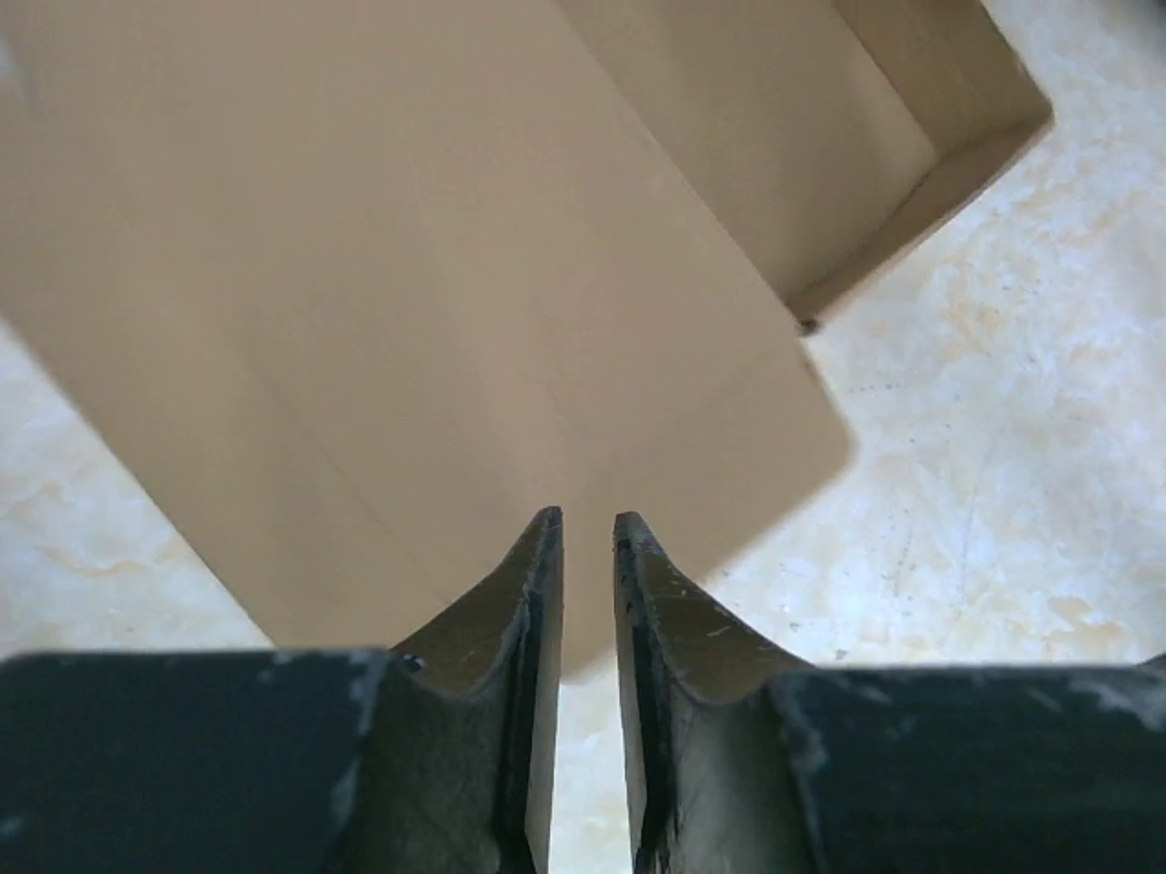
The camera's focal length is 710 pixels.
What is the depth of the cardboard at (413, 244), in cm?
27.3
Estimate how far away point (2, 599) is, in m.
0.251
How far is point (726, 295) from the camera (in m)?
0.283
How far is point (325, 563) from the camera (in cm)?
27.5
